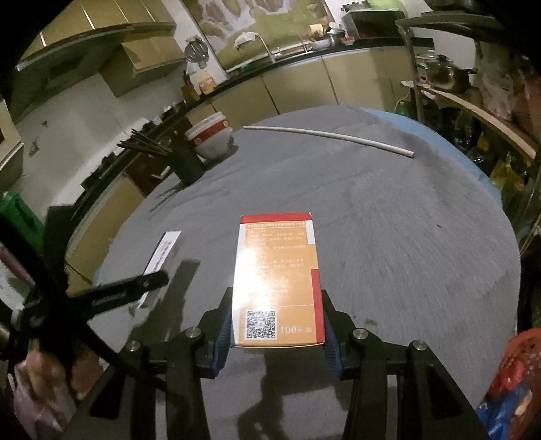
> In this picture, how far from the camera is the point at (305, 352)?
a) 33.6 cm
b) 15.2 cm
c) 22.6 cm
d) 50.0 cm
b) 15.2 cm
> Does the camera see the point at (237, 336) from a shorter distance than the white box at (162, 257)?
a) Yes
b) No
a) Yes
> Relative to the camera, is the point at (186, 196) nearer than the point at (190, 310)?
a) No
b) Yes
a) No
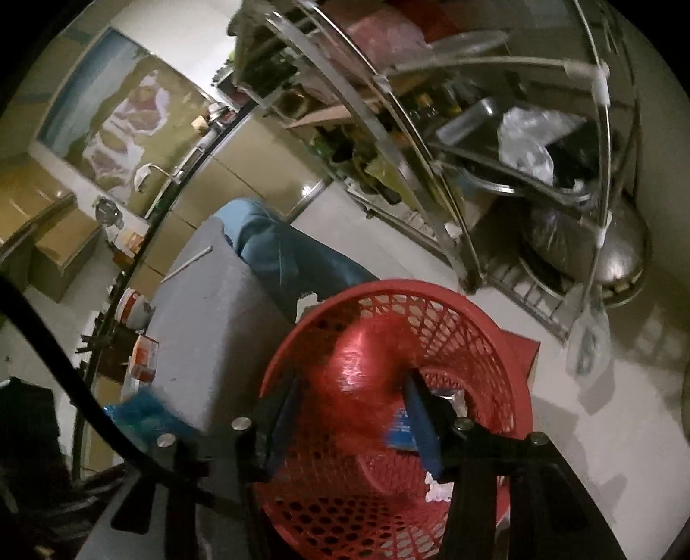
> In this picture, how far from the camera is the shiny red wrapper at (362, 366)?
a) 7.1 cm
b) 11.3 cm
b) 11.3 cm
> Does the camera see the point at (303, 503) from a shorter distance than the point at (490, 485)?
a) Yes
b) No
b) No
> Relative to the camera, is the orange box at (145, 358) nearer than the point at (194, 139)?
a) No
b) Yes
b) Yes
